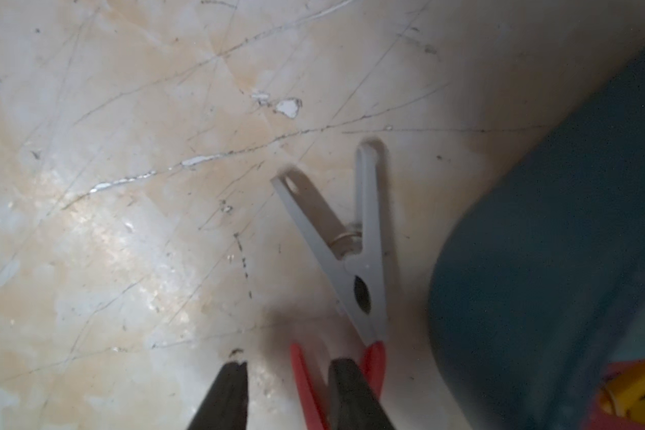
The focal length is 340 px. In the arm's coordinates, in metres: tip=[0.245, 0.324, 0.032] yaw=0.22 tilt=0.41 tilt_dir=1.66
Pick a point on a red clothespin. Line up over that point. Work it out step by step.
Red clothespin: pixel (306, 401)
Spot straight below the gripper: (283, 353)
Offset right in the picture ≈ 0.007 m
Offset up in the picture ≈ -0.011 m
Picture right, in the arm's axes = (cos(yaw), sin(yaw)) = (cos(0.22), sin(0.22)) = (0.976, 0.218)
Picture up, in the arm's axes = (-sin(yaw), cos(yaw)) = (-0.218, 0.976)
Move = offset right * picture right + offset up * picture up = 0.007 * (0.976, 0.218) + (-0.011) * (-0.218, 0.976) = (0.009, -0.009) m
Target = tip + move = (0.245, 0.324) + (0.009, -0.009) = (0.254, 0.315) m
Length of the move = sqrt(0.009^2 + (-0.009)^2) = 0.013 m
Lined up to begin with (within 0.02 m)? 0.013 < 0.02, so yes
